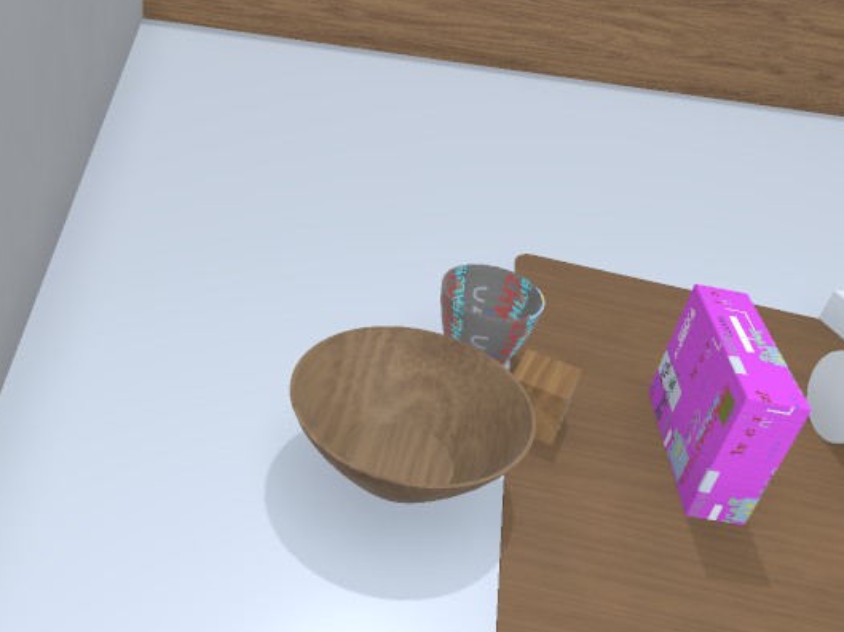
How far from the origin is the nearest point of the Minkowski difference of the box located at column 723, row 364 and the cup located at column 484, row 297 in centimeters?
8.6

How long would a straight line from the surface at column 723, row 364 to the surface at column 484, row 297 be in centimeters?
17.9

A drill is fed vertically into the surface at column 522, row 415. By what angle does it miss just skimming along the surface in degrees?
28

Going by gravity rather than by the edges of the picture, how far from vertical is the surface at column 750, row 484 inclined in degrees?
0

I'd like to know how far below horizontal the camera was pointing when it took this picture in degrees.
32

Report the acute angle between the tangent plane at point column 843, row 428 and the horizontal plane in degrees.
90

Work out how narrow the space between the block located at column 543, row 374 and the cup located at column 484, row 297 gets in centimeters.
1.4

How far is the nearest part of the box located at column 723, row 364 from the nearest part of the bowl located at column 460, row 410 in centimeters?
10.0

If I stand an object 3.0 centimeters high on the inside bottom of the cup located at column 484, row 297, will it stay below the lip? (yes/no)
yes

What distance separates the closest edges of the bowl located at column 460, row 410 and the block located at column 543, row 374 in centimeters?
1.5

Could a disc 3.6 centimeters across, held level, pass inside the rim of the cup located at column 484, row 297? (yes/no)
yes

